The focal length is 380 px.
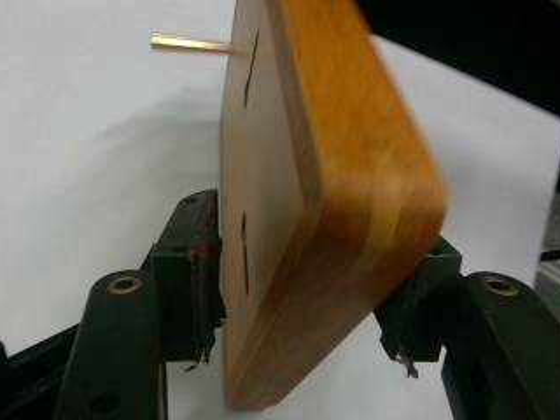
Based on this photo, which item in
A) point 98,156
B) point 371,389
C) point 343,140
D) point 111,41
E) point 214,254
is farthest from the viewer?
point 111,41

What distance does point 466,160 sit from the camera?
279 mm

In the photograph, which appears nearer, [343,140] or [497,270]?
[343,140]

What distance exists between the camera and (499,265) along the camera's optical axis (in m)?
0.22

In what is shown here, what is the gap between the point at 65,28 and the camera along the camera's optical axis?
281 millimetres

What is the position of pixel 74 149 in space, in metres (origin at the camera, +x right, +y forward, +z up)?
(-0.117, 0.208, 0.034)

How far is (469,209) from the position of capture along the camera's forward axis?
0.25m

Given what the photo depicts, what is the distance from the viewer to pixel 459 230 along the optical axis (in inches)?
9.21

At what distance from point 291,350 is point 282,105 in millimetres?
67

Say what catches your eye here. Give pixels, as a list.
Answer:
- brass pin (189, 42)

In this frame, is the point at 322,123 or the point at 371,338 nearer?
the point at 322,123

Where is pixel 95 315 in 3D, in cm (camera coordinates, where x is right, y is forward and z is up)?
(-3.1, 6.0, -1.7)

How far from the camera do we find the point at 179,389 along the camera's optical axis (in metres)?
0.14

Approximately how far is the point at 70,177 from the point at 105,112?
5.8cm

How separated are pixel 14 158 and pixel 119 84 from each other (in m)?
0.09

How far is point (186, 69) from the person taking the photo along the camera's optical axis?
0.920 ft

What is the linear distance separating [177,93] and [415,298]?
0.23m

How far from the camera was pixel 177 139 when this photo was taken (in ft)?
0.76
